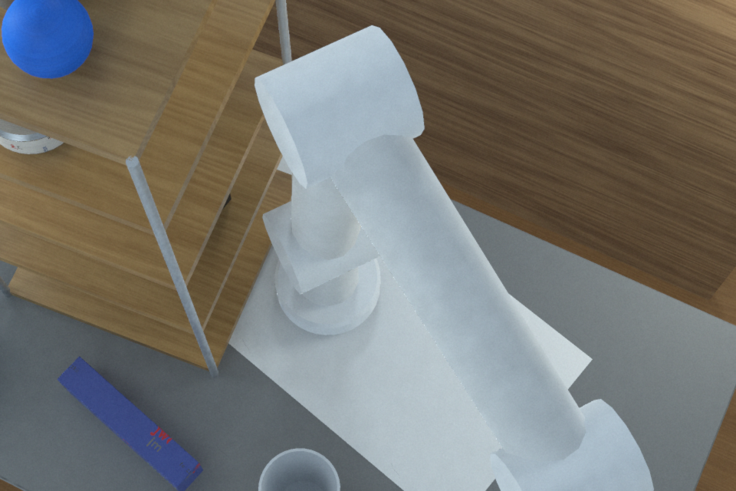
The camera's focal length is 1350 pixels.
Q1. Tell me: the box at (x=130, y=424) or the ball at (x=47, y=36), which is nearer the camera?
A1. The ball is nearer.

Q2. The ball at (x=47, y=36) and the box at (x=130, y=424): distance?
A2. 0.65 m

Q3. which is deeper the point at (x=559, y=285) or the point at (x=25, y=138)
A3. The farther one is the point at (x=559, y=285).

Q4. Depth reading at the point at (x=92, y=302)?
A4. Roughly 1.60 m.

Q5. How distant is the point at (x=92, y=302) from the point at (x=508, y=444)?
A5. Estimated: 0.66 m.

